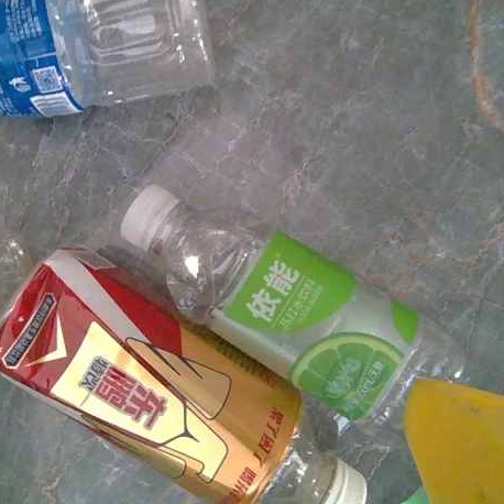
Q1. Counting pixel columns from the left edge, does the red-and-gold bottle at (144,383) sit in a lower-numbered column than the green-label bottle at (310,317)?
A1. yes

Q2. Suppose the arm on whichever side of the frame is closer handles the red-and-gold bottle at (144,383). Is that the left-side arm?
A2. yes

Q3. If a perception system reported the green-label bottle at (310,317)'s side relative to the gripper in the camera view with left and right swapped by a bug, which side would it report, left or right?
A3. left

